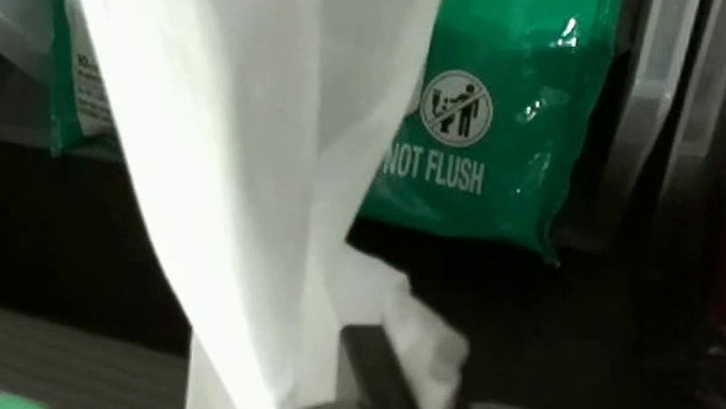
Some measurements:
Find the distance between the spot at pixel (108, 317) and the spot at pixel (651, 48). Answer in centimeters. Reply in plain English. The Euclidean distance from the spot at pixel (108, 317) to the spot at pixel (651, 48) measures 44.2 centimeters.
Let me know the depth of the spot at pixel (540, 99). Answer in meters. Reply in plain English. In camera coordinates, the spot at pixel (540, 99) has a depth of 0.354 meters.
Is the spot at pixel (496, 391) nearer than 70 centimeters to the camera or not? Yes.
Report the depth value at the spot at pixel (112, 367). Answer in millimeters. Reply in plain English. Relative to the camera, the spot at pixel (112, 367) sits at a depth of 257 millimeters.
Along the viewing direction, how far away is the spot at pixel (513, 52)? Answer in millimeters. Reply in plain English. The camera sees the spot at pixel (513, 52) at a depth of 350 millimeters.
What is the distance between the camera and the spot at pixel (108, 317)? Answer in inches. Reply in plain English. The z-distance from the camera to the spot at pixel (108, 317) is 24.8 inches.
